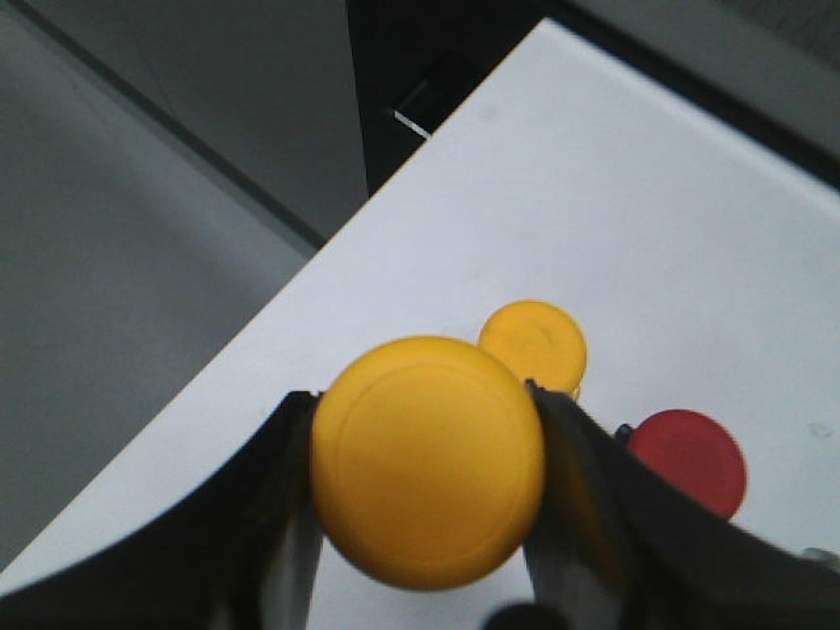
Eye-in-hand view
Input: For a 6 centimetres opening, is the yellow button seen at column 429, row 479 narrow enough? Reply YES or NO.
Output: YES
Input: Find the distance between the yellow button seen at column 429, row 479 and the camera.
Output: 10.2 centimetres or so.
